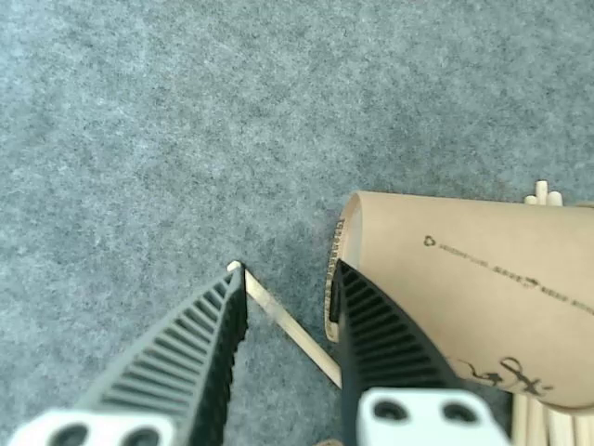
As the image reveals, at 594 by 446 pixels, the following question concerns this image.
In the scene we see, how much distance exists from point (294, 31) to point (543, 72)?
0.119 m

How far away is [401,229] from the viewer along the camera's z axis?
0.129m

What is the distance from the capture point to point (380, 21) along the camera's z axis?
0.184m

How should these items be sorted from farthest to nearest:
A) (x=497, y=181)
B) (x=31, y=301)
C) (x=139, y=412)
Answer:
(x=497, y=181) > (x=31, y=301) > (x=139, y=412)

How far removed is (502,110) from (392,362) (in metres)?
0.149

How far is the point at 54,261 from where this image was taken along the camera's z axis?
0.488 feet

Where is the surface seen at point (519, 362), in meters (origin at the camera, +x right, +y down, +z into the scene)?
(0.061, 0.038, 0.116)

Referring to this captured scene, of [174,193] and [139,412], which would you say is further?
[174,193]

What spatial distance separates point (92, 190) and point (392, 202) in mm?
107

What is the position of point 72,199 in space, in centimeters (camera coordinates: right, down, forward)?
(-8.1, -0.9, 15.2)

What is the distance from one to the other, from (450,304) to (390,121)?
0.291ft

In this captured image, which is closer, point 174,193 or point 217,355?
point 217,355

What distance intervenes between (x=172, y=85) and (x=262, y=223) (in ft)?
0.207

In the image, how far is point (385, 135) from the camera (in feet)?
0.582

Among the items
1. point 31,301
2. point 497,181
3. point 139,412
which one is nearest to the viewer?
point 139,412

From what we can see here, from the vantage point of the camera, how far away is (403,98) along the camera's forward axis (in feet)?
0.593

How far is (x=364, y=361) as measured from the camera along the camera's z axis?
8.9 cm

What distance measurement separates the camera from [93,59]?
157mm

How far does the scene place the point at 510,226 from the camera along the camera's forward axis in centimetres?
12.3

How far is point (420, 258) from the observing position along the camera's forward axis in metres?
0.124

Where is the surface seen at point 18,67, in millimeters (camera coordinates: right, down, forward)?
(-101, -57, 152)

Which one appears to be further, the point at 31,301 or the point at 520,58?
the point at 520,58

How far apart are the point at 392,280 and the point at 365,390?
0.049m
